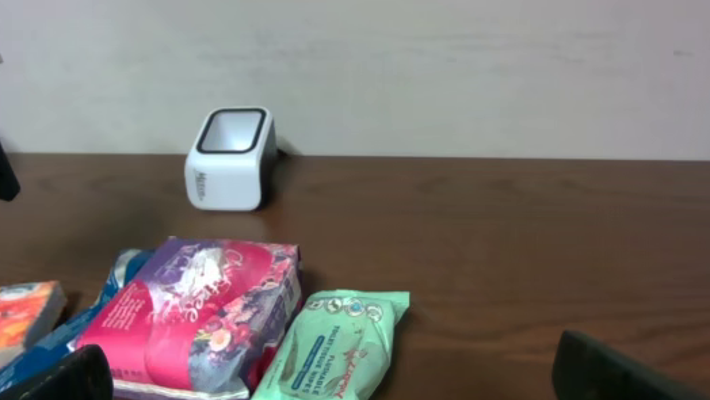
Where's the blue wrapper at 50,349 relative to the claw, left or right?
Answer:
left
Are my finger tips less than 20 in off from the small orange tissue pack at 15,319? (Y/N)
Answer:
Y
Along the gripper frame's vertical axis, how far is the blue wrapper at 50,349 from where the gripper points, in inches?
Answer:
5.2 in down
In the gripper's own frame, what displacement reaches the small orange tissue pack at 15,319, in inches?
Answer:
9.1 in to the left, 5.3 in down and 7.6 in forward
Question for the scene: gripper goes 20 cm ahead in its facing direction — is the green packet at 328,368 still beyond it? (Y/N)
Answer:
N
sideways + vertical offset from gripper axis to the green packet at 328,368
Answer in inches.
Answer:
0.1 in to the right and 4.8 in down
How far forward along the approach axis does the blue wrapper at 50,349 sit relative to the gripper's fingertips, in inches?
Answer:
6.2 in
